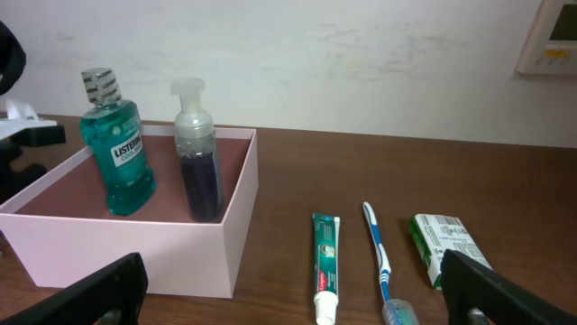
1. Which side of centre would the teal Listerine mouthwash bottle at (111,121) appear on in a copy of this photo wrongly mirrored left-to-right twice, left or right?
left
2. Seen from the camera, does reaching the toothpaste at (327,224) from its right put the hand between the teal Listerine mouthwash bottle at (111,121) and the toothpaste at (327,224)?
no
